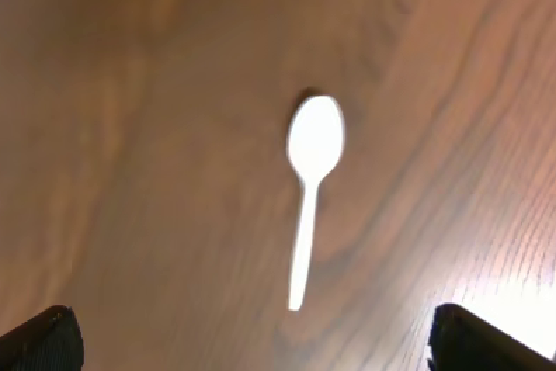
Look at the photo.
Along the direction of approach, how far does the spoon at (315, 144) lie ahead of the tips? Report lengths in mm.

The along-axis distance from the fingertips to the spoon at (315, 144) works out to 262 mm.

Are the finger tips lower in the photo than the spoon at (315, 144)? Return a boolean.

True.

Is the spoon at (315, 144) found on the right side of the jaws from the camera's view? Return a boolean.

True

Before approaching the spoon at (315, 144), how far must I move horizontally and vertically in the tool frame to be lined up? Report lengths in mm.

To line the gripper up with the spoon at (315, 144) in its own frame, it should move 51 mm to the right and 54 mm down.

